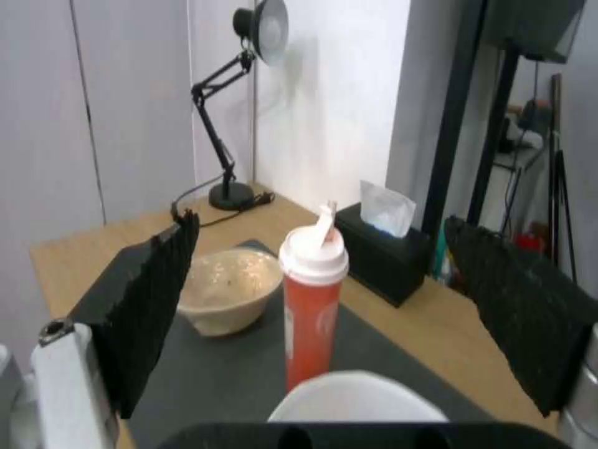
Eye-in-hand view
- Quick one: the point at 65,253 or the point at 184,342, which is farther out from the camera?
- the point at 65,253
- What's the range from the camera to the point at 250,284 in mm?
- around 609 mm
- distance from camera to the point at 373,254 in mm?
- around 665 mm
